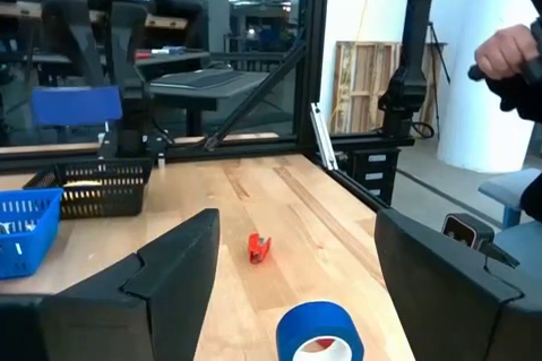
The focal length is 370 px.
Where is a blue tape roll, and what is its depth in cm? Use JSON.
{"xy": [318, 320], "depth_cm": 26.4}
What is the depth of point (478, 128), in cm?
314.9
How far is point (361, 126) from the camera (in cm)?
370.8
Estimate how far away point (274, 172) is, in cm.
70.4
